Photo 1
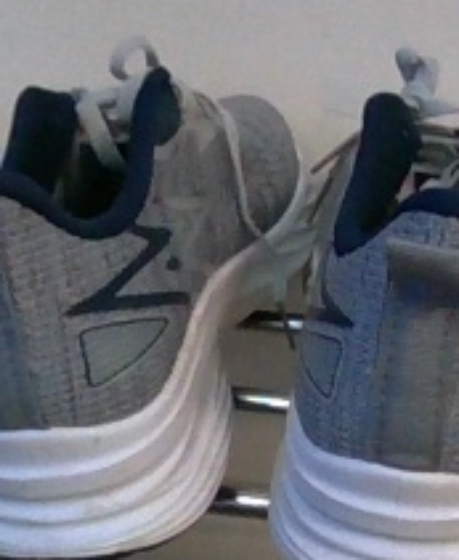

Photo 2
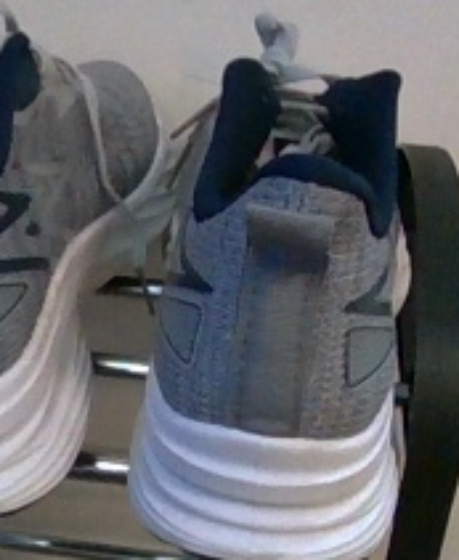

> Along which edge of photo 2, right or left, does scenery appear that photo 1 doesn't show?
right
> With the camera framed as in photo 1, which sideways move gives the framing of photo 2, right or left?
right
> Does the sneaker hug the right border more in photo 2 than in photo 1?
no
